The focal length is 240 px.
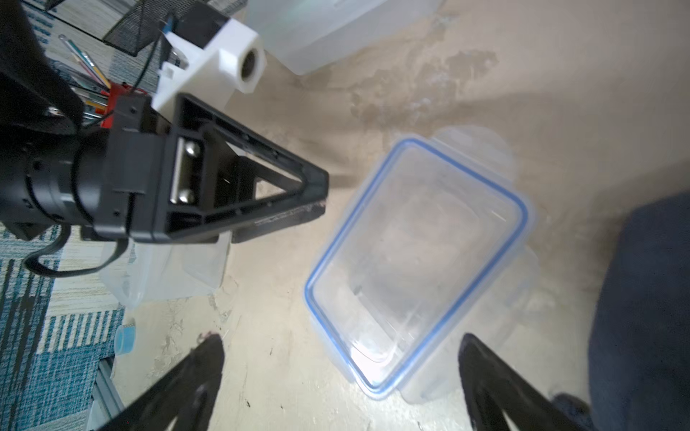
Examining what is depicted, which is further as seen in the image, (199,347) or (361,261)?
(361,261)

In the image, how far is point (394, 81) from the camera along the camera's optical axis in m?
0.230

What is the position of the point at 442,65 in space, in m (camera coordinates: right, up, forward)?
(0.087, 0.117, 0.206)

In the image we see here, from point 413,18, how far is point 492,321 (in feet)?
0.780

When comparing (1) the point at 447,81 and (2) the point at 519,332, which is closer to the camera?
(2) the point at 519,332

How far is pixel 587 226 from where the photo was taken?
0.142 metres

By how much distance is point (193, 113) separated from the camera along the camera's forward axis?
0.427ft

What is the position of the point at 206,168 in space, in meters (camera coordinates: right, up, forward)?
(-0.070, 0.021, 0.125)

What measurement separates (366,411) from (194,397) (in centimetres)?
16.9

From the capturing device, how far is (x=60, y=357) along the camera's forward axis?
1.695 ft

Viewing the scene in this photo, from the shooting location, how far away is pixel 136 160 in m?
0.123

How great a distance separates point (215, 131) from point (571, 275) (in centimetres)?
21.7

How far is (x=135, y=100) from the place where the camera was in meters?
0.130

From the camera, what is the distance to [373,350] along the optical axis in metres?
0.206

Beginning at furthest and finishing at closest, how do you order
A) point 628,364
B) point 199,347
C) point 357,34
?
point 357,34 → point 628,364 → point 199,347

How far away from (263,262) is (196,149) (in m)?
0.194

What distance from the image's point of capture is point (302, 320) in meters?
0.253

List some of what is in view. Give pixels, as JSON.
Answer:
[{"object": "grey-blue cloth", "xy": [646, 298]}]
